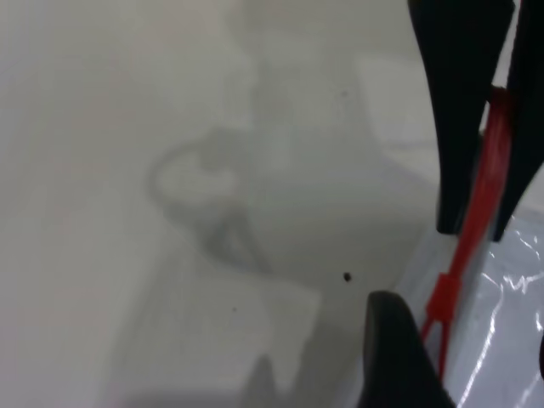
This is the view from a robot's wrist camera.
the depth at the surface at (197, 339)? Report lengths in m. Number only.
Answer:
0.25
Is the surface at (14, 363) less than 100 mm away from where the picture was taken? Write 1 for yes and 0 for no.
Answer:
0
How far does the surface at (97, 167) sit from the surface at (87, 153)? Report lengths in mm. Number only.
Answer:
10
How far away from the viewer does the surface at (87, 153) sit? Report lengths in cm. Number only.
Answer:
29
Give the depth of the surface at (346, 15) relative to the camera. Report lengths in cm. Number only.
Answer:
34
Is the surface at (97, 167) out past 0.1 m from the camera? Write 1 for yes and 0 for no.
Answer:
1
